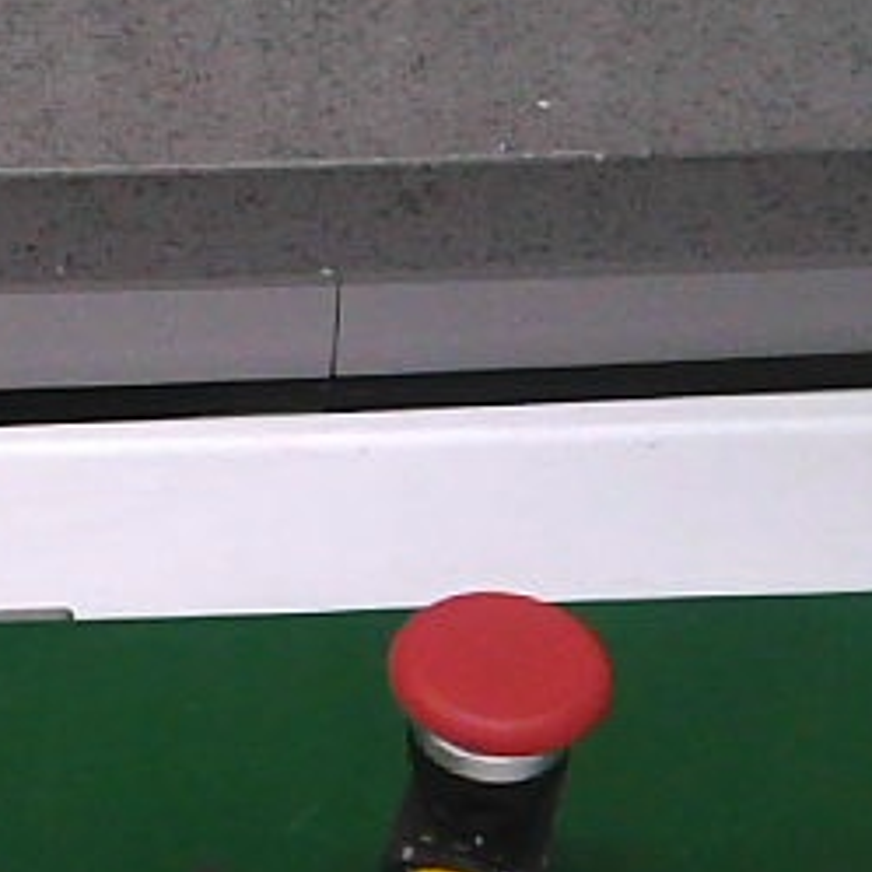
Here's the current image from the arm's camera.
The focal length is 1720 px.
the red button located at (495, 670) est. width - 3.9 centimetres
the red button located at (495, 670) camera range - 30.8 centimetres
